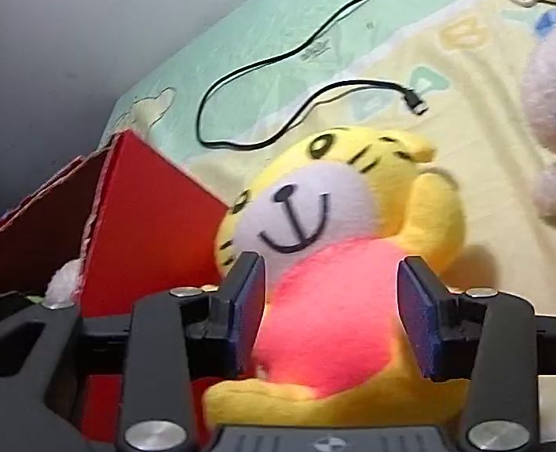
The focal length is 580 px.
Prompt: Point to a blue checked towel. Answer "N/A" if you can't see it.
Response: N/A

Prompt: How far from the camera would you say pixel (111,91) is? Answer in cm. Use a full sentence.
Response: As far as I can tell, pixel (111,91) is 82.4 centimeters from the camera.

Prompt: Is a tiger in the frame? Return a boolean.
Response: True

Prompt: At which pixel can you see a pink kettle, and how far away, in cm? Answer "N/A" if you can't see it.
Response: N/A

Prompt: Which is the closer of the two, pixel (203,18) or pixel (448,193)? Use a full sentence.
Response: Measured from the camera, the closer of pixel (203,18) and pixel (448,193) is pixel (448,193).

Prompt: how far between pixel (166,65) and the box near (145,211)
Answer in cm. Use a full sentence. Answer "N/A" if you can't see it.
Response: The estimated distance from the box near (145,211) to pixel (166,65) is 47.6 centimeters.

